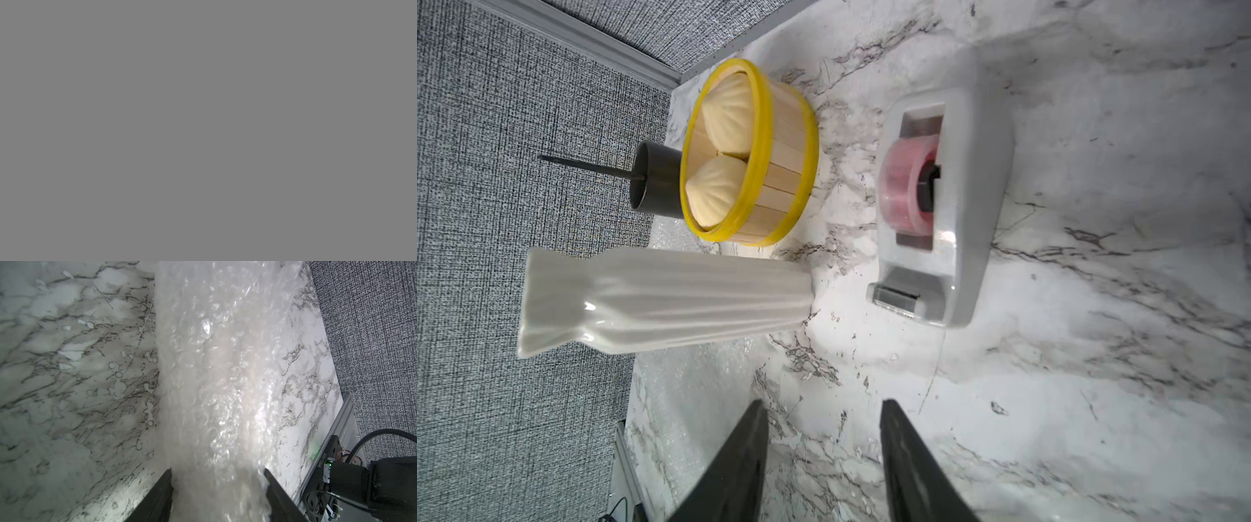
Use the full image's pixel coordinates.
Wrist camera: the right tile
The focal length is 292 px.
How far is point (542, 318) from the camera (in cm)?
14.0
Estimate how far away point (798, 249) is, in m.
0.281
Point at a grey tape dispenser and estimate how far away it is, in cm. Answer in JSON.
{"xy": [940, 203], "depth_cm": 14.3}
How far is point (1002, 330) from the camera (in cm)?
15.8
